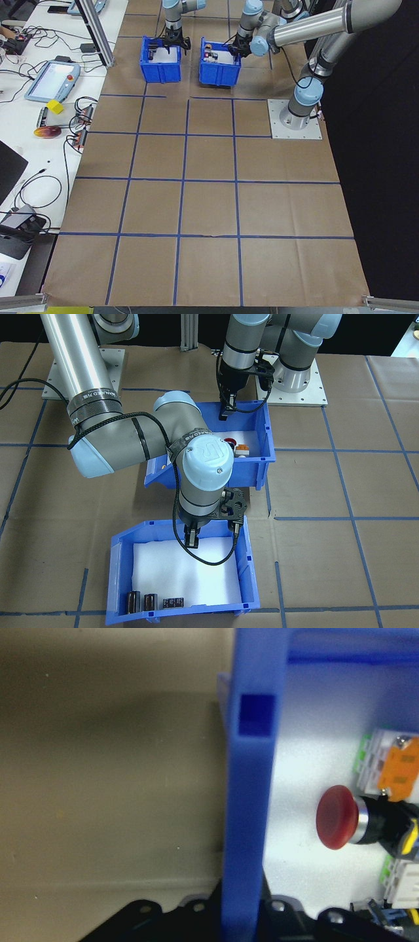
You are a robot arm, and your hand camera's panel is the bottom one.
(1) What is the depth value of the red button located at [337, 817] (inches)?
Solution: Looks like 7.0 inches.
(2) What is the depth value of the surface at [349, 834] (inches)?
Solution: Looks like 6.8 inches.
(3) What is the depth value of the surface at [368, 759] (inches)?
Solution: Looks like 7.1 inches.
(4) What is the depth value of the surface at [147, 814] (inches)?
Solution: Looks like 10.8 inches.
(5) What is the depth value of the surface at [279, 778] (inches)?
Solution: Looks like 7.9 inches.
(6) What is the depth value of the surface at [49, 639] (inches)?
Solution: Looks like 9.0 inches.
